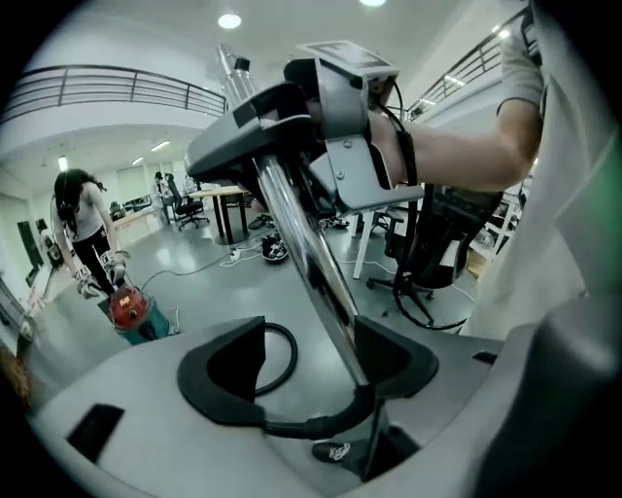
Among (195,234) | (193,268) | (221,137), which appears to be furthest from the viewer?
(195,234)

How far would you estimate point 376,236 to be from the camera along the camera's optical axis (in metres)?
2.406

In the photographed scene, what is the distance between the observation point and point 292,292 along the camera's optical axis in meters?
1.264

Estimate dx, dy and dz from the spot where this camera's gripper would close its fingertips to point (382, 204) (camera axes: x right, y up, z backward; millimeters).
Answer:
(51, 87, -1)

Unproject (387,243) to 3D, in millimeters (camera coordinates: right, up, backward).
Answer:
(555, 19, -994)

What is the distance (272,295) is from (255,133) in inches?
49.94

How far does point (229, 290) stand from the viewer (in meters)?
1.227

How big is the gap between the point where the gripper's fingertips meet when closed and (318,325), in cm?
100.5

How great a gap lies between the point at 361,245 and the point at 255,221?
2.180 m

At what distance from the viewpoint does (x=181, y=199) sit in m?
2.308

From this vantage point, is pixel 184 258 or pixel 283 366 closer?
pixel 283 366

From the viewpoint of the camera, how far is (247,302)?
1.132 m

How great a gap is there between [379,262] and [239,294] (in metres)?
1.603

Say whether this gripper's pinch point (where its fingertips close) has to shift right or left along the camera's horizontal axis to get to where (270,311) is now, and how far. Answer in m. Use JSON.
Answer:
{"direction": "left", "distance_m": 0.318}

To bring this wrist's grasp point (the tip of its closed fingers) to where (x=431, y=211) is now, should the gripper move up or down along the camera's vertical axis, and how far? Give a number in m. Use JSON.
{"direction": "up", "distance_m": 0.237}

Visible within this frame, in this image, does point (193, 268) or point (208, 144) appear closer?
point (208, 144)

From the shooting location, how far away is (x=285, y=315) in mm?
1040

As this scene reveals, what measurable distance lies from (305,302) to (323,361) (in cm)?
49.5

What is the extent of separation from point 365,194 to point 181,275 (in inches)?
77.04

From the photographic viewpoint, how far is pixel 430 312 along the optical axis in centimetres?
101.2

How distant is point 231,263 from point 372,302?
1545 millimetres

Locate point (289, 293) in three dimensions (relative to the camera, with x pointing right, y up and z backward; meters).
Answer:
(-0.189, -0.414, -1.250)

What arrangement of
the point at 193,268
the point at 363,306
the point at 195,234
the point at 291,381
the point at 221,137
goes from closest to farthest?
the point at 221,137 → the point at 291,381 → the point at 363,306 → the point at 193,268 → the point at 195,234

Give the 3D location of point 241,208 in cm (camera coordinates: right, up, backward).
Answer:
(-111.7, 61.0, -221.0)

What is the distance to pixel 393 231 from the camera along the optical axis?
0.965 meters

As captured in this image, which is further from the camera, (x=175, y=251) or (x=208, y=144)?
(x=175, y=251)

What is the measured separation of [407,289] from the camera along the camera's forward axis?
1077mm
